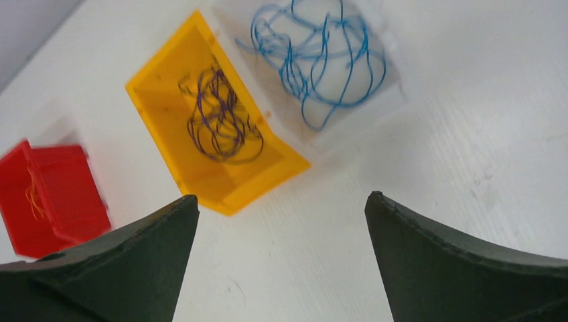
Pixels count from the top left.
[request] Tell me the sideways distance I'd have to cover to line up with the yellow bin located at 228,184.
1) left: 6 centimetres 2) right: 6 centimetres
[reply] 1
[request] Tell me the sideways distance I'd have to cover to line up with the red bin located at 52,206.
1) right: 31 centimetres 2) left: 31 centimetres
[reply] 2
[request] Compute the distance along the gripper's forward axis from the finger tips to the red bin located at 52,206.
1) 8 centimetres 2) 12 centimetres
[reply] 2
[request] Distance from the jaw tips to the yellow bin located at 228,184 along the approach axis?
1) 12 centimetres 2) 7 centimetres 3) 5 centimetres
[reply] 1
